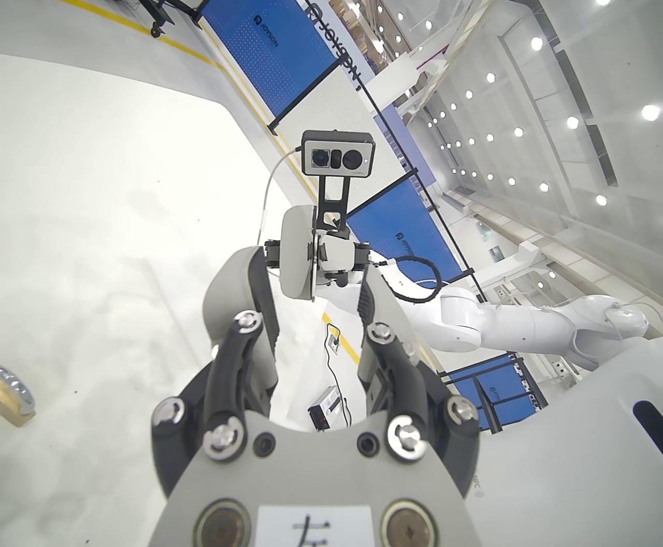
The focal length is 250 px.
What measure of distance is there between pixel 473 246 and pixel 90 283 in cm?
730.2

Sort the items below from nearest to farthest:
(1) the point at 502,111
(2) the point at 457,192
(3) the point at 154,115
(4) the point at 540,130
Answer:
(3) the point at 154,115 < (4) the point at 540,130 < (1) the point at 502,111 < (2) the point at 457,192

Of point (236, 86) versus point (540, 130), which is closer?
point (236, 86)

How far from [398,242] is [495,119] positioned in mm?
4895

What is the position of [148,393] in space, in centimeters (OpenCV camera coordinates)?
(-17.4, 12.0, 23.9)

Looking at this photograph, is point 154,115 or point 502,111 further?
point 502,111

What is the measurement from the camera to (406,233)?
10.423 feet

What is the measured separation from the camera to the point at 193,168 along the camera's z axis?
0.45m

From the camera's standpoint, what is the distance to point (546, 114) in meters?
4.42

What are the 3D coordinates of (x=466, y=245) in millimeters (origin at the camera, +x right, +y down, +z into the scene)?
(3726, -745, 6316)

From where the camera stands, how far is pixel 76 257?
0.23 m

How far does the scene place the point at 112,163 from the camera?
0.31 meters

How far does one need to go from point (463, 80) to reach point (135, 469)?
825.2cm

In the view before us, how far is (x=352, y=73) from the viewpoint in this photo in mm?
2558

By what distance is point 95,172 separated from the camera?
11.25 inches

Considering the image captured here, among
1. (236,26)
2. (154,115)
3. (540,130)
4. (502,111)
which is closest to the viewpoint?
(154,115)

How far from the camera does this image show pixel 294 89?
107.98 inches

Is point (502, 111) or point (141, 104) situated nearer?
point (141, 104)

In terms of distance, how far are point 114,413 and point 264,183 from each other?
1.915 ft

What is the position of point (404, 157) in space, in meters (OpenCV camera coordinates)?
(0.957, -1.362, 2.853)

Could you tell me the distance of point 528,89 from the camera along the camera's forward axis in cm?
449.9

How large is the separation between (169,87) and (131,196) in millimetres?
2061

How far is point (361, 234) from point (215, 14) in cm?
303.3
